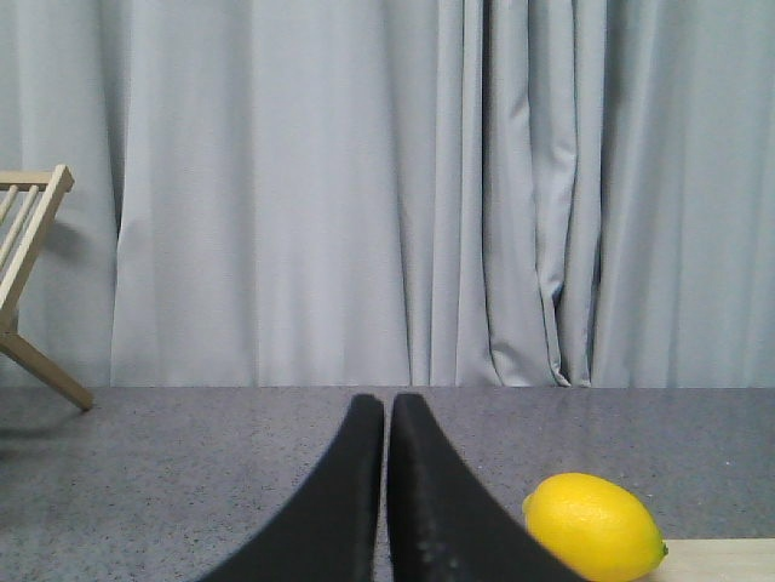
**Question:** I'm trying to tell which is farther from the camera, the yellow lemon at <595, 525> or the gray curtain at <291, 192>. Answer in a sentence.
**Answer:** Of the yellow lemon at <595, 525> and the gray curtain at <291, 192>, the one with the larger depth is the gray curtain.

